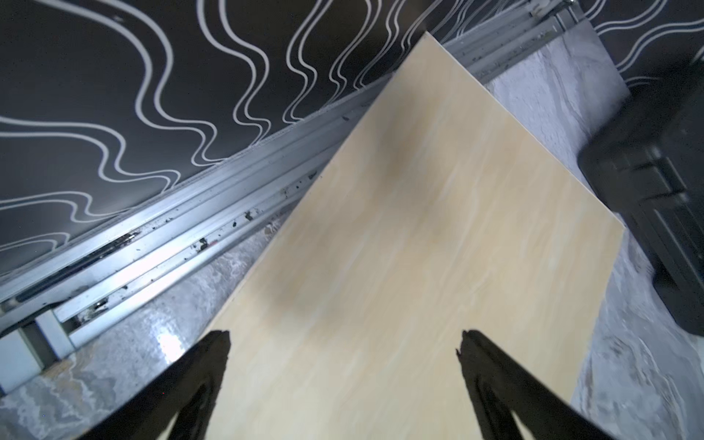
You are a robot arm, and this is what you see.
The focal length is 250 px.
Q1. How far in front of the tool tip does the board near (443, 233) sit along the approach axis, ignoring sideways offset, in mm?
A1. Still 129 mm.

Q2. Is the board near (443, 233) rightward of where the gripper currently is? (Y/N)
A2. Y

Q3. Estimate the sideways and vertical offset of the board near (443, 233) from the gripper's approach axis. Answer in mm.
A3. It's 88 mm right and 33 mm down in the gripper's frame.

